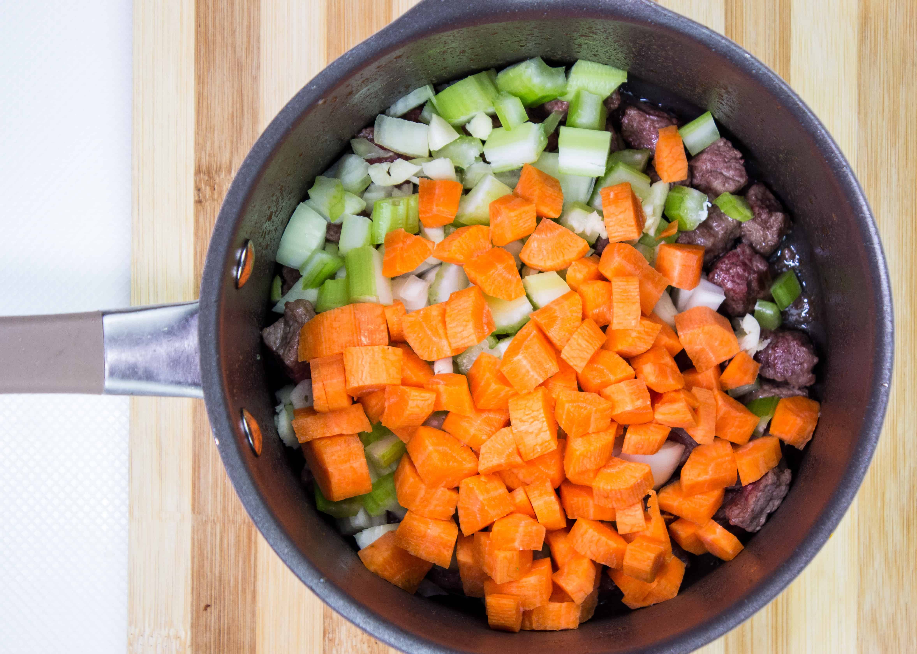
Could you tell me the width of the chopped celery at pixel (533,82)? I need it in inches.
0.6
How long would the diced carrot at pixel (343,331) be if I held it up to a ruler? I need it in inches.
1.0
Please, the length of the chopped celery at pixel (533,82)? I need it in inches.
0.8
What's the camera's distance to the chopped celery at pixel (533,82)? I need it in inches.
10.0
